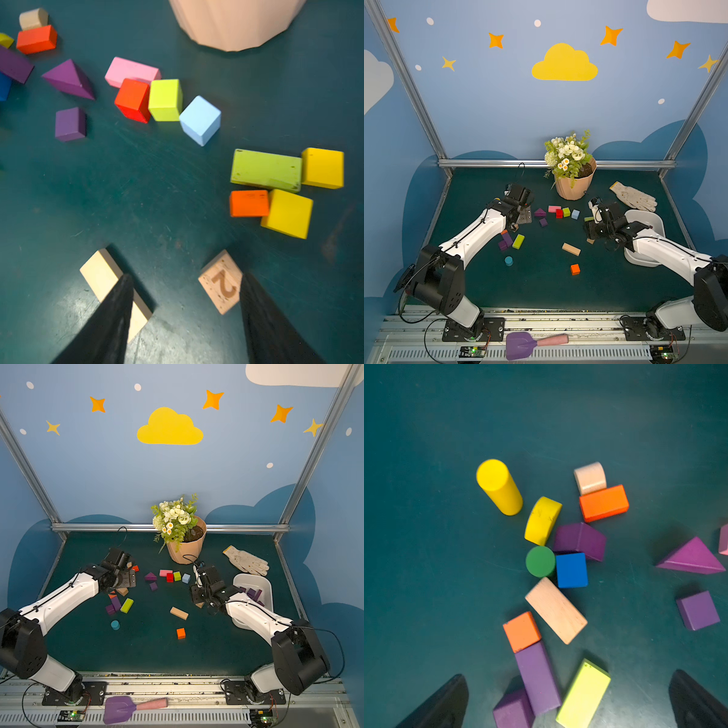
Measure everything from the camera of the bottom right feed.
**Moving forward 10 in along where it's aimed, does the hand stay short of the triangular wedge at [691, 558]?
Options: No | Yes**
No

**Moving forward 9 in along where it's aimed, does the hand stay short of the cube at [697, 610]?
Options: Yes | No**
No

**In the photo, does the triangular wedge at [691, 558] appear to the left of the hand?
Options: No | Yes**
No

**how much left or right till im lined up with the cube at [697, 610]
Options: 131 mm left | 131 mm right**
131 mm right

